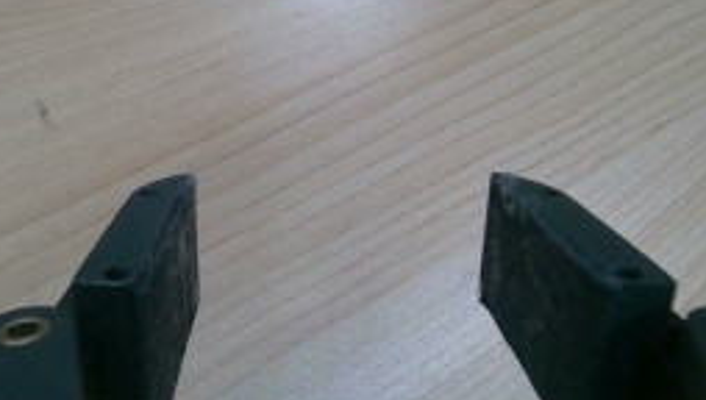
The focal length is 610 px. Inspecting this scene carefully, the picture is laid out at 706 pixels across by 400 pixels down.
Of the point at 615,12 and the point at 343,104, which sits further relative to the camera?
the point at 615,12

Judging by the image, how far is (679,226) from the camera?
18.2 cm

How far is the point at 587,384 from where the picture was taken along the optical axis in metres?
0.079

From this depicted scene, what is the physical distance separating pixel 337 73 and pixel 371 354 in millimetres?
101

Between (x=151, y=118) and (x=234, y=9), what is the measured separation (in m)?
0.061

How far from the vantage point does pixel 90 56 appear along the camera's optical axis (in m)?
0.210

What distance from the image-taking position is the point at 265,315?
158 millimetres

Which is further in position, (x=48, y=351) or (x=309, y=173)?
(x=309, y=173)

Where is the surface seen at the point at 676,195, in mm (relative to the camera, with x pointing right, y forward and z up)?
(93, 188, 1)

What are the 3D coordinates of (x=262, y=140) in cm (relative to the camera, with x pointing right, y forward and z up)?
(-2.9, 19.1, 1.9)

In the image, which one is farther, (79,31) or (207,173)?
(79,31)

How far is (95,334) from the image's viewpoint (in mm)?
69

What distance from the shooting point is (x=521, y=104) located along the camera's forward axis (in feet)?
0.678

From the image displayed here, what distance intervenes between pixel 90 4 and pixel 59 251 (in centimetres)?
11.4

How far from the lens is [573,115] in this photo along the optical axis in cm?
20.4

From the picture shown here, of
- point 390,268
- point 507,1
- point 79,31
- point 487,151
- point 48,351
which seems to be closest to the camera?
point 48,351

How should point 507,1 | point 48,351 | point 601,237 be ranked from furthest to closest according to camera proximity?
point 507,1, point 601,237, point 48,351

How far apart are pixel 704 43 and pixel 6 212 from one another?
24.2cm

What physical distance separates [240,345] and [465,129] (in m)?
0.100

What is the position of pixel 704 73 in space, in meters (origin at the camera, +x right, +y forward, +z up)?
(0.118, 0.219, 0.043)

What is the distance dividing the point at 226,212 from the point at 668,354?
0.411 feet

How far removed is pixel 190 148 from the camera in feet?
0.618

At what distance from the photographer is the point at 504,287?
0.101 m
